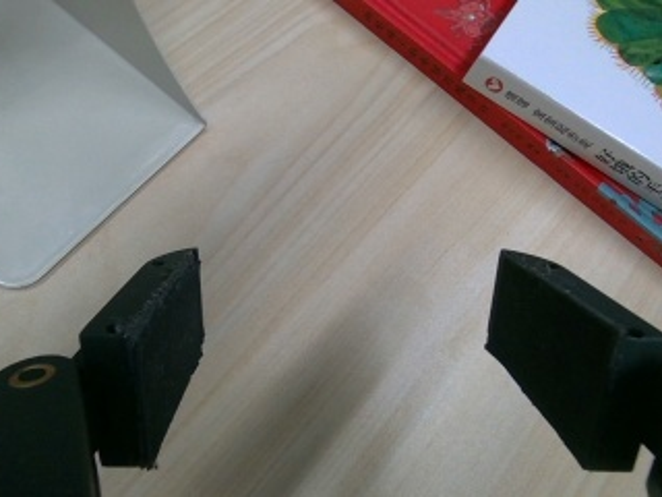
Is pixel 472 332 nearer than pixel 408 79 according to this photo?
Yes

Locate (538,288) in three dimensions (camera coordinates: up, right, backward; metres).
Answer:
(-0.008, 0.039, -0.086)

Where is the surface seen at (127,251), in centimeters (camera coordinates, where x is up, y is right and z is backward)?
(-0.1, -6.6, -14.2)

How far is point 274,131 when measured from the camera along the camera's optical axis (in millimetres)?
164

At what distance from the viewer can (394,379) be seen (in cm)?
14.5

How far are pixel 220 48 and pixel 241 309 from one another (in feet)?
0.337

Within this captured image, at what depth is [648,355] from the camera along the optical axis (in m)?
0.068

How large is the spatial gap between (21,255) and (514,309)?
14.1 centimetres

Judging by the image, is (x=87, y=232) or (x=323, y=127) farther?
(x=323, y=127)

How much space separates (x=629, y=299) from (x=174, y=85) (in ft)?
0.589

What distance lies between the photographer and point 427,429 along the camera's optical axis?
14.2 centimetres

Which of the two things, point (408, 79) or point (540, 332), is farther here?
point (408, 79)

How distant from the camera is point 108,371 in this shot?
65 mm

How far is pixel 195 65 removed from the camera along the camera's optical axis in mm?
167

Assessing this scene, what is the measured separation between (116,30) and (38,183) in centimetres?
5.8

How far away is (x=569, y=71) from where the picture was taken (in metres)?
0.163

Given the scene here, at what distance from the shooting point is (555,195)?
0.578 ft
